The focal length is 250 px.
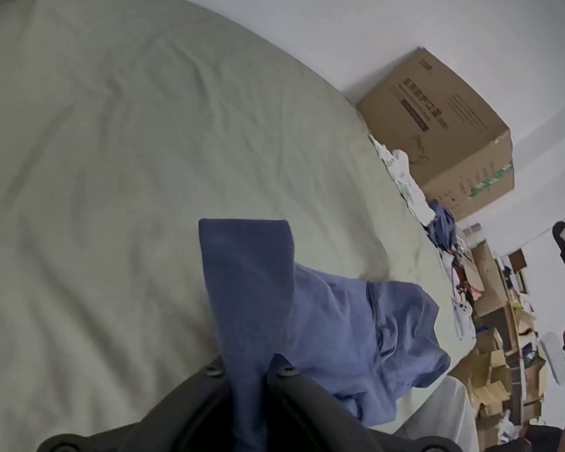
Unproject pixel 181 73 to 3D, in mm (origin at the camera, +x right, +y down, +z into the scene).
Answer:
(-152, -251, 329)

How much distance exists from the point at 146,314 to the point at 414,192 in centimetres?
87.5

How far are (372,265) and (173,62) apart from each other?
483 mm

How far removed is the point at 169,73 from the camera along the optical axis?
0.309 meters

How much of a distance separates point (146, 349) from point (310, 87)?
84.0 centimetres

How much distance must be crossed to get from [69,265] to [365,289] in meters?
0.345

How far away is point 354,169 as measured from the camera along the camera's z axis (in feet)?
1.886

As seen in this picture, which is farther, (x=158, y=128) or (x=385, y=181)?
(x=385, y=181)

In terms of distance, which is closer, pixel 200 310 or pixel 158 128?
pixel 200 310

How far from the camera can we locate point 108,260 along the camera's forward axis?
15.1cm

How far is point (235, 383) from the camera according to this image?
8.1 centimetres

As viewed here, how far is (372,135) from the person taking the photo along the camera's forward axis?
105.8cm

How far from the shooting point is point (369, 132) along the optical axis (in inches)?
39.61

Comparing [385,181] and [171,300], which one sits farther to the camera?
[385,181]

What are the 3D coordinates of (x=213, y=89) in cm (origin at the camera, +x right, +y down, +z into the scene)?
(-10.6, -22.8, 36.0)

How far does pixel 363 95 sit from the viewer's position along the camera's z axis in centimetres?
115.3

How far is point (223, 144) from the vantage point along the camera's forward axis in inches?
11.86
